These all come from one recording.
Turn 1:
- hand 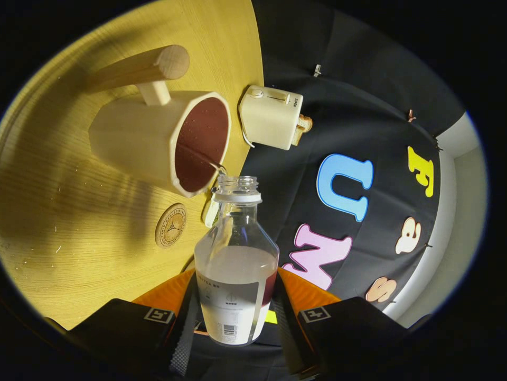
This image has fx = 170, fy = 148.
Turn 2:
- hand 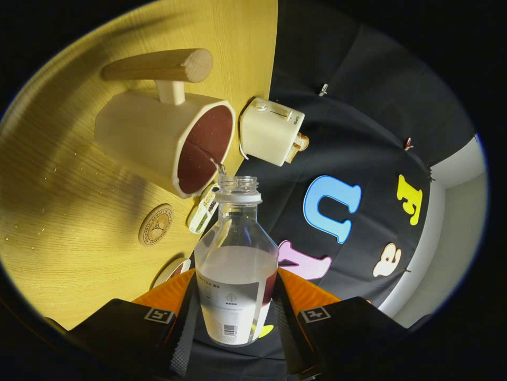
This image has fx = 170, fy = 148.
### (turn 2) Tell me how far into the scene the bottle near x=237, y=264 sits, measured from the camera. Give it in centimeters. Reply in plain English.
I'd estimate 9.5 cm.

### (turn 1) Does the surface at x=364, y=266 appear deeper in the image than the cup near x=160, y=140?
Yep.

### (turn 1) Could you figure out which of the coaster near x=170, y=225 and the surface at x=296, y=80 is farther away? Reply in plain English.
The surface at x=296, y=80.

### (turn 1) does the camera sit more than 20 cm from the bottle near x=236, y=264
Nope.

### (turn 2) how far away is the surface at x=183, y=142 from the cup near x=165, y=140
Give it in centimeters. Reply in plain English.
It comes to 1.3 cm.

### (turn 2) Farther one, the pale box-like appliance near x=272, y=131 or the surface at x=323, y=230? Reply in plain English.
The surface at x=323, y=230, it's more distant.

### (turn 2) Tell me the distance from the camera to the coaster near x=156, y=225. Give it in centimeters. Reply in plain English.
25.6 cm or so.

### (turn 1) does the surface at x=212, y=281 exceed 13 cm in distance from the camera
Nope.

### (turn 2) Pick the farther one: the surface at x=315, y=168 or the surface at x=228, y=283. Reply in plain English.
I'd go with the surface at x=315, y=168.

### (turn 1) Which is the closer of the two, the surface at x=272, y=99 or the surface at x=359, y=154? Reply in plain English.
Pretty sure it's the surface at x=272, y=99.

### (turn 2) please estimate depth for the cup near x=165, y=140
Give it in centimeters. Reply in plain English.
The camera is 9.4 cm from the cup near x=165, y=140.

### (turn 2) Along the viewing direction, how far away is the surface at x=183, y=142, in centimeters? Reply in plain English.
Close to 9.4 cm.

